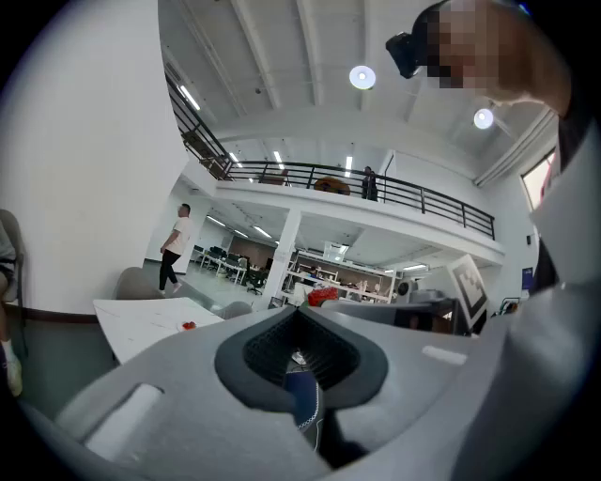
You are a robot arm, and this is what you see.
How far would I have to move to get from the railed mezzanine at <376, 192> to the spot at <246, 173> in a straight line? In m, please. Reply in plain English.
They're about 3.32 meters apart.
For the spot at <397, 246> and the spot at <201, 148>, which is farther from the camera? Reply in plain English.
The spot at <397, 246> is farther.
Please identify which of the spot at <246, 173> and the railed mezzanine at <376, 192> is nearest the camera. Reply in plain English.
The railed mezzanine at <376, 192>.
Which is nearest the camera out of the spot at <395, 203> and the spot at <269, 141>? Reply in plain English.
The closer one is the spot at <395, 203>.
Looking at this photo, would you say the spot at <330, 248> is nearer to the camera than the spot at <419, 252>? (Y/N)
Y
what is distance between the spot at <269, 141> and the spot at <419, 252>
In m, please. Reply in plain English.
Straight line: 7.13 meters.
